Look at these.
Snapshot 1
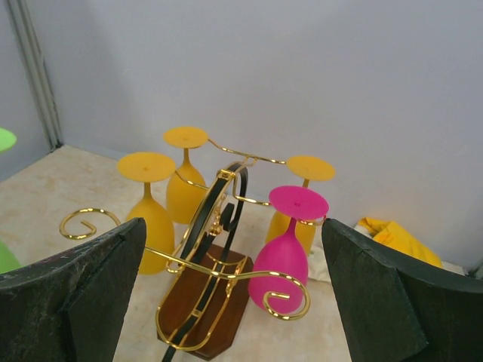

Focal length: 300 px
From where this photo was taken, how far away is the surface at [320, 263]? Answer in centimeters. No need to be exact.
60
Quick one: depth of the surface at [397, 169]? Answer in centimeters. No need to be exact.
64
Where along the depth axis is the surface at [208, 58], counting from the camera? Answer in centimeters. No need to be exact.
64
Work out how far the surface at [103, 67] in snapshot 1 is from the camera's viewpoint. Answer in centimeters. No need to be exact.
73
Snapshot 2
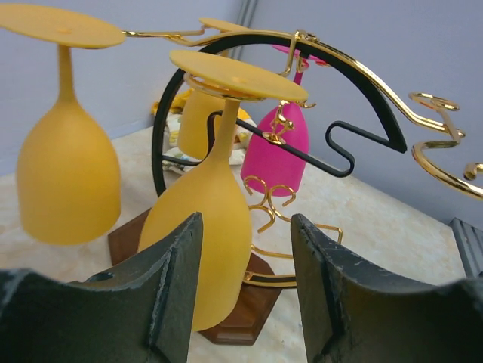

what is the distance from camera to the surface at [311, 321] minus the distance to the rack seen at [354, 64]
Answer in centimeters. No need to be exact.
-12
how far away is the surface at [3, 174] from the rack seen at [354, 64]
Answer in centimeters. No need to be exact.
46
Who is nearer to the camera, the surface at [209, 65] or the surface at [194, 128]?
surface at [209, 65]
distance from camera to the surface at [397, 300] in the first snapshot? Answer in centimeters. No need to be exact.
8
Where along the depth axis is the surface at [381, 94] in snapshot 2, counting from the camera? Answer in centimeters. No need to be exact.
22
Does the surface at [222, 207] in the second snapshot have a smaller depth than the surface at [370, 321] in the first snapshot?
no
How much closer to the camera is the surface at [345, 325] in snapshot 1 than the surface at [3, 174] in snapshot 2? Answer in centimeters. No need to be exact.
29
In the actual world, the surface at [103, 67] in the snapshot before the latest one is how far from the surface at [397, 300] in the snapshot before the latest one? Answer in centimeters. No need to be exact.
82
